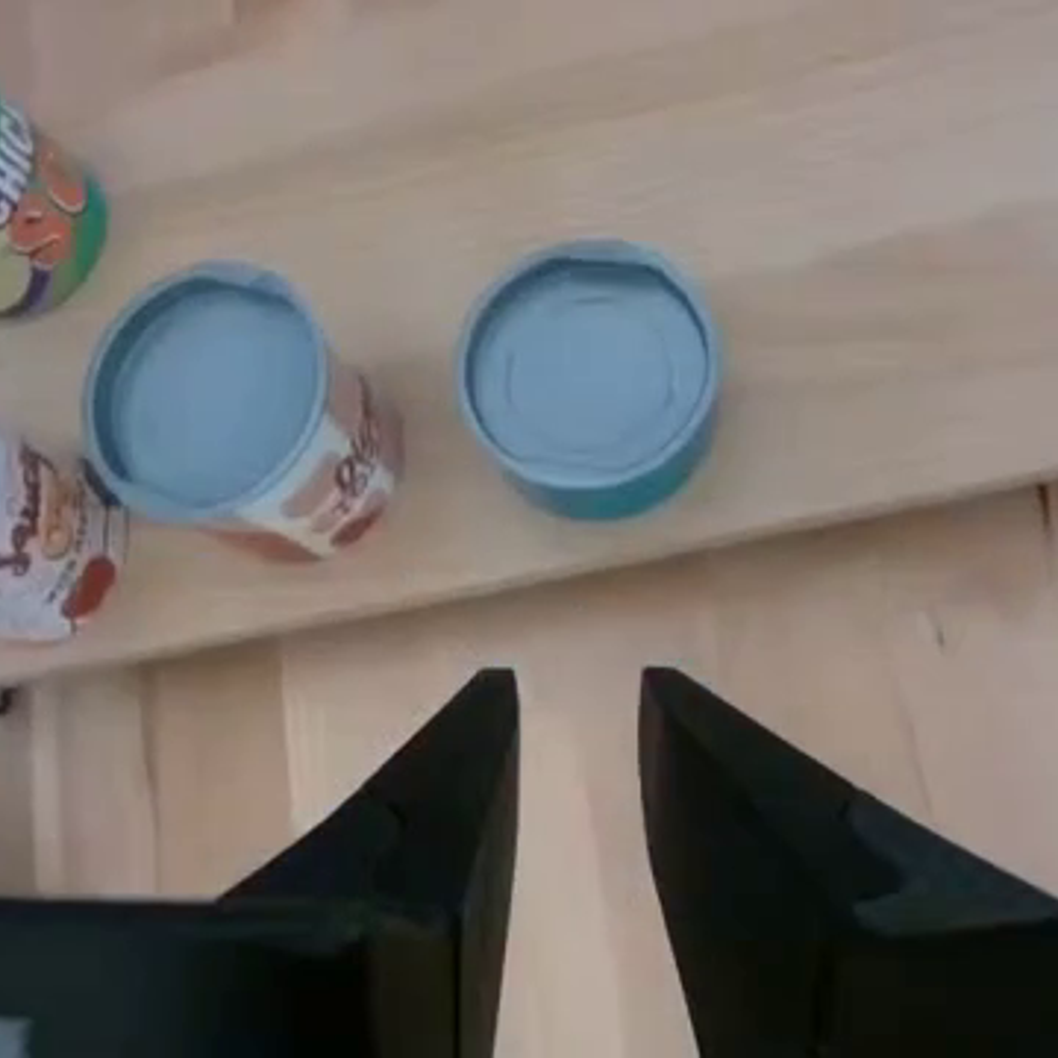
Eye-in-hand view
camera frame: the location of the teal tuna can near (589, 354) relative to the sauce can near (245, 445), as left/right, up/down, forward/back distances?
A: 8 centimeters to the left, 2 centimeters up, 1 centimeter forward
B: 8 centimeters to the left, 2 centimeters down, 1 centimeter forward
C: 8 centimeters to the right, 2 centimeters down, 1 centimeter forward
D: 8 centimeters to the right, 2 centimeters up, 1 centimeter forward
Answer: D
Given a 13 centimeters finger opening, is the sauce can near (245, 445) narrow enough?
A: Yes
B: No
Answer: A
